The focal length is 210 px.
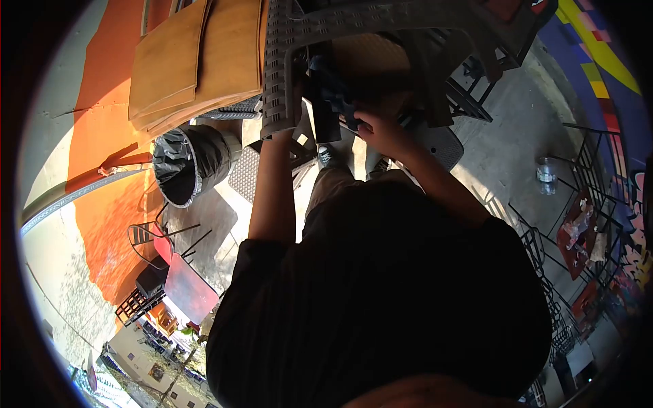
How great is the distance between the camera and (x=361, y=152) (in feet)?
4.94

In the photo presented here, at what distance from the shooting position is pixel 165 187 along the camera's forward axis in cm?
122.7

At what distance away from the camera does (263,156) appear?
39.7 centimetres

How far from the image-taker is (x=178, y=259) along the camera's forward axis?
1.32 metres

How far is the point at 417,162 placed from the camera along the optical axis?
0.41 m

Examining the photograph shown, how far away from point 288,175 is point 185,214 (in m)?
2.37

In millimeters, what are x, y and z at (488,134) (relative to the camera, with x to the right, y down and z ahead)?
(1168, -533, 1278)

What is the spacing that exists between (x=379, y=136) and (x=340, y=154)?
1114mm

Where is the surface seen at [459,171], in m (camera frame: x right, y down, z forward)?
(0.920, -0.235, 1.421)

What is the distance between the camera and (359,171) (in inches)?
60.51

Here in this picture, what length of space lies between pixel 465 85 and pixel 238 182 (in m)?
1.66

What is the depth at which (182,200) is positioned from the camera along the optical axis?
119.4cm

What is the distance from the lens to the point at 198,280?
1.39 metres

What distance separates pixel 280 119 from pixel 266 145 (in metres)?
0.18

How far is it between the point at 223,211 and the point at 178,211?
2.649 ft

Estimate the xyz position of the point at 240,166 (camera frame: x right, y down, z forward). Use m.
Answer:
(-0.556, -0.198, 1.058)

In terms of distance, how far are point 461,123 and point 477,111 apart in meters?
0.81

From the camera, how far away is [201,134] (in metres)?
1.14
